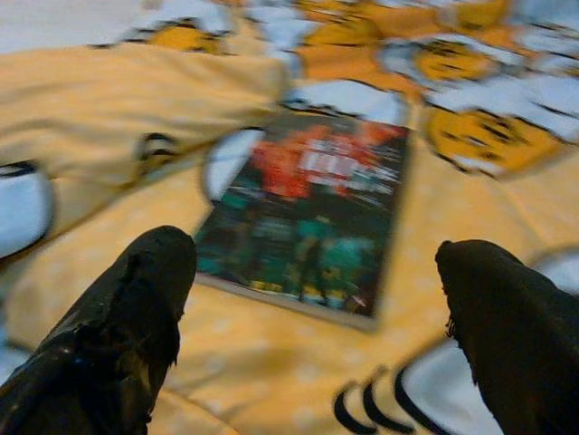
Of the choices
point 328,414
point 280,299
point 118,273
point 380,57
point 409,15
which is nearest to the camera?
point 118,273

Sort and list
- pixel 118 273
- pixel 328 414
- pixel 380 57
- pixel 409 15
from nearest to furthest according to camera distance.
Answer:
pixel 118 273 < pixel 328 414 < pixel 380 57 < pixel 409 15

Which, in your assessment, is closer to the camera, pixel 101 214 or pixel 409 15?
pixel 101 214

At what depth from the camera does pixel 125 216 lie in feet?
0.851

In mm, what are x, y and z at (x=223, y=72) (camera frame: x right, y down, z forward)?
(-64, -132, 344)

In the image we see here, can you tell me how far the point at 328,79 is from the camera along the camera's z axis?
41.4 cm

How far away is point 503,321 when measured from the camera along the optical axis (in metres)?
0.075

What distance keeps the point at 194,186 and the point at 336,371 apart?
16.9 centimetres

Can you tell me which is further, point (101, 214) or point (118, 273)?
point (101, 214)

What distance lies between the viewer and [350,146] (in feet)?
1.007

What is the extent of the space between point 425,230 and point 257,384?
14.4 cm

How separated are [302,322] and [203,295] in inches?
2.41

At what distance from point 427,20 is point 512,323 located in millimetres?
608

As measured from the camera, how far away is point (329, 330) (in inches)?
7.81

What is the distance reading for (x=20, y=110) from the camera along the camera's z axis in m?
0.273

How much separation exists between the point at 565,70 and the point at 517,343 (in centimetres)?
52.4

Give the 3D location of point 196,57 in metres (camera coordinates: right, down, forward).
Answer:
(-0.090, -0.150, 0.351)

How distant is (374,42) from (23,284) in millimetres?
479

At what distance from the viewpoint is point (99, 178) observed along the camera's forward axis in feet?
0.897

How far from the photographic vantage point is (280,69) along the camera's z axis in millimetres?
376

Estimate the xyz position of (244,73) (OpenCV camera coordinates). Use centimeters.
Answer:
(-4.3, -13.3, 34.7)

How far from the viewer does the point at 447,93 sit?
39.7 centimetres

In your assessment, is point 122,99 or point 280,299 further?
point 122,99
